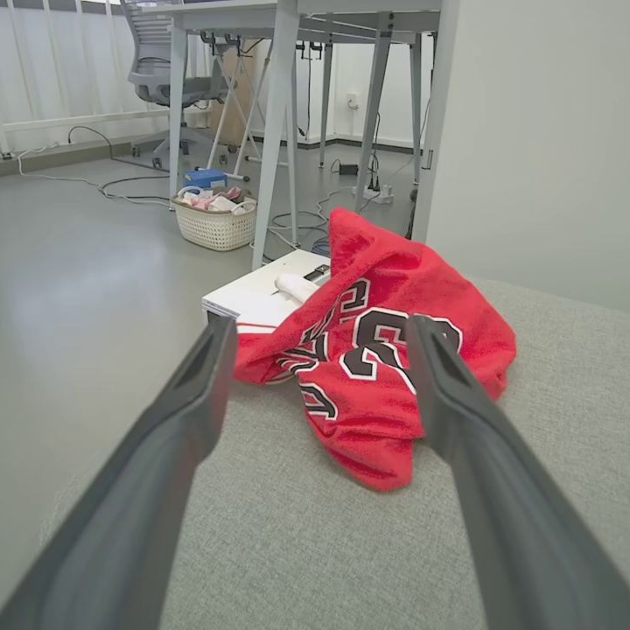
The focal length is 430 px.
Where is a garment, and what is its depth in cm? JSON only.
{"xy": [334, 346], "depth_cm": 30.5}
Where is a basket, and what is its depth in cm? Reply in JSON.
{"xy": [221, 230], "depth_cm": 143.2}
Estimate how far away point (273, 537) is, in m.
0.242
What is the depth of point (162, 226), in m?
1.780
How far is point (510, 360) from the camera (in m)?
0.320
